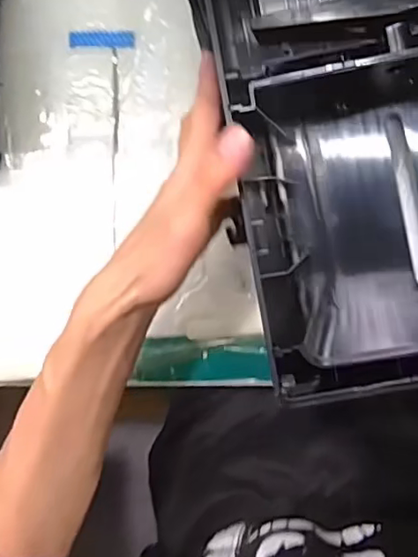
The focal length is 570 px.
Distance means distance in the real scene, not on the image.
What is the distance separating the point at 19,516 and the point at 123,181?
22.2 cm

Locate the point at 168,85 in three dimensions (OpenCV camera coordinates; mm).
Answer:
(-30, -147, 421)

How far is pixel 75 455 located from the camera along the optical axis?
36.1 centimetres

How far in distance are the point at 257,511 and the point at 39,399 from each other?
0.671 ft

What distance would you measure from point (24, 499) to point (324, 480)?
21.4 centimetres

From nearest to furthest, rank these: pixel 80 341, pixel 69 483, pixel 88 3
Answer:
pixel 80 341
pixel 69 483
pixel 88 3

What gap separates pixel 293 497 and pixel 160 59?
0.34 metres

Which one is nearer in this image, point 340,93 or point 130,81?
point 340,93

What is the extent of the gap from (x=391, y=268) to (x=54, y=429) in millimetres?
235

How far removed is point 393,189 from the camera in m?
0.39

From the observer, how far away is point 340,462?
45.2 centimetres

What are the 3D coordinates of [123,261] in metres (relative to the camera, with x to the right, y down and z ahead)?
(-0.045, -0.011, 0.317)

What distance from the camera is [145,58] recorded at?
0.42 meters

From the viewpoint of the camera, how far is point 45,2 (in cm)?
42.4

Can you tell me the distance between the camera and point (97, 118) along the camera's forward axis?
43.6cm

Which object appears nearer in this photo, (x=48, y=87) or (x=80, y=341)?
(x=80, y=341)

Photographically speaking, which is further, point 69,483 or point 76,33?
point 76,33

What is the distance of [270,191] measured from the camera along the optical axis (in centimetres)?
39.4

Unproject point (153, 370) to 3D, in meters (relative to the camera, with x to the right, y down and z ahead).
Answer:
(-0.040, 0.067, 0.468)

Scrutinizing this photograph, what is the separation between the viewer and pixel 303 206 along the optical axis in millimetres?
399

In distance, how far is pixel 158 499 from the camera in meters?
0.55

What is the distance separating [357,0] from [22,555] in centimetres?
35.7

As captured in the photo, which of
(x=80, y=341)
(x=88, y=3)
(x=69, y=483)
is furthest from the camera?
(x=88, y=3)
